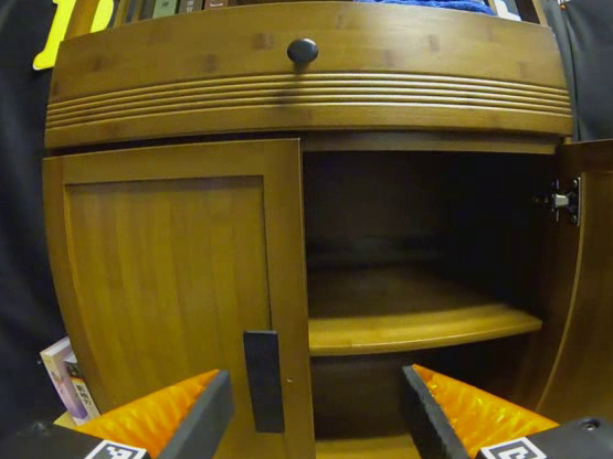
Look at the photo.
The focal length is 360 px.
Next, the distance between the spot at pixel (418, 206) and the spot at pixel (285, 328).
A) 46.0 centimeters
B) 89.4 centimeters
A) 46.0 centimeters

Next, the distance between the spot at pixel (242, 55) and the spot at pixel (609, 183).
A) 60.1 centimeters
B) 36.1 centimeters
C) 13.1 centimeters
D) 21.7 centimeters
B) 36.1 centimeters

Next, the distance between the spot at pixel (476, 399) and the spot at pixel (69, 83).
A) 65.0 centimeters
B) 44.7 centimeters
B) 44.7 centimeters

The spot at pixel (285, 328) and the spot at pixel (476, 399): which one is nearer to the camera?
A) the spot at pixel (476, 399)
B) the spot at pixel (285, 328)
A) the spot at pixel (476, 399)

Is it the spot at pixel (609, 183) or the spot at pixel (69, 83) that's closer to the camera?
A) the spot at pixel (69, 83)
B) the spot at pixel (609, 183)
B) the spot at pixel (609, 183)

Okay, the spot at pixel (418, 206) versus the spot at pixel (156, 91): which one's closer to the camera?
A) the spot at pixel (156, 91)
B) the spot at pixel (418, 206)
A) the spot at pixel (156, 91)

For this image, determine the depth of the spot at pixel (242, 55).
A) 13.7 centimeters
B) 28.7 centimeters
B) 28.7 centimeters

